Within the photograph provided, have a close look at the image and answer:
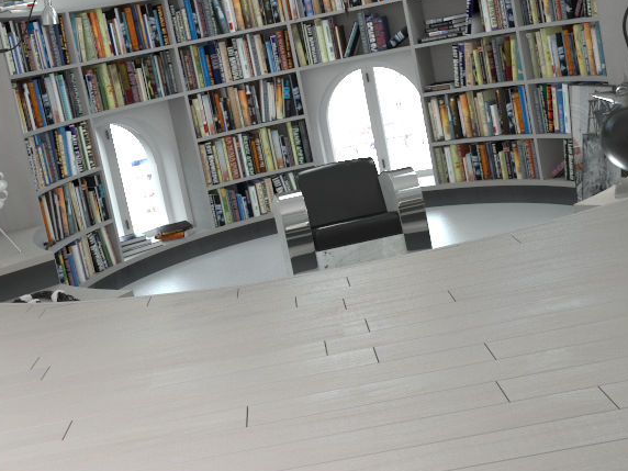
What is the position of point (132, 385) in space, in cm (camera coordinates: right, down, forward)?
(-51, 42, 273)

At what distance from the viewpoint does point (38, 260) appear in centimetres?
501

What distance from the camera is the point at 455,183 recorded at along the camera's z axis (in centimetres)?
765

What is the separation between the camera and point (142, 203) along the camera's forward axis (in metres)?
27.8

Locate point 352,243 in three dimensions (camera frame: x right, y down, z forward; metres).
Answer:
(0.22, 0.04, 5.63)

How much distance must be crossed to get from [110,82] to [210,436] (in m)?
5.29

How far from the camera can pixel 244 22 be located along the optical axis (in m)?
7.65

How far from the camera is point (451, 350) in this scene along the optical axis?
2.54 metres

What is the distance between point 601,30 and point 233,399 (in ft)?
14.4

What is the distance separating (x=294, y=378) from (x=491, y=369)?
1.66 feet

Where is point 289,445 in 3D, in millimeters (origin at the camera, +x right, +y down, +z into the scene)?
(-56, 455, 2153)

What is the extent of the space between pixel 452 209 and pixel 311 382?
5219 mm

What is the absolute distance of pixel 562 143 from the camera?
7197mm

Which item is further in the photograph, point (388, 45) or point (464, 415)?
point (388, 45)

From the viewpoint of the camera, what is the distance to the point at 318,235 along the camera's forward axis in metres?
5.60

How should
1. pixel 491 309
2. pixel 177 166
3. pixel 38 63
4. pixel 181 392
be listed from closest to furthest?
pixel 181 392, pixel 491 309, pixel 38 63, pixel 177 166

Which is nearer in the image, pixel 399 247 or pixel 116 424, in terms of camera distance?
pixel 116 424

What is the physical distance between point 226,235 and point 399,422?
568 cm

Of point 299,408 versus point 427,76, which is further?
point 427,76

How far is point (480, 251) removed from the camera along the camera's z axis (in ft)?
11.3

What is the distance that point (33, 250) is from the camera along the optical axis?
17.1ft

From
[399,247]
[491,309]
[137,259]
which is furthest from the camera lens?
[137,259]

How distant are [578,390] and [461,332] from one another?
0.53m
